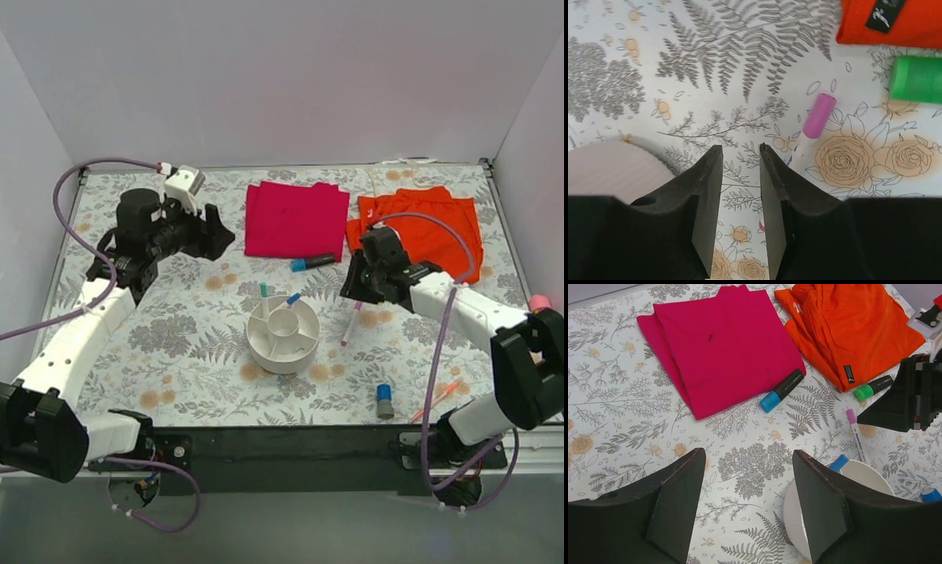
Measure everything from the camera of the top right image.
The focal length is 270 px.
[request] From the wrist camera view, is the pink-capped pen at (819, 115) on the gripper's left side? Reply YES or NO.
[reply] NO
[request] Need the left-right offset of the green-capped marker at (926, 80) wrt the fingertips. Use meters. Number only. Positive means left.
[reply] -0.103
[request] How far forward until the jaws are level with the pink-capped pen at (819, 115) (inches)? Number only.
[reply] 1.5
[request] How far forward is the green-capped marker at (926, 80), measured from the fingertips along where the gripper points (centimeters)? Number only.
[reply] 3.1
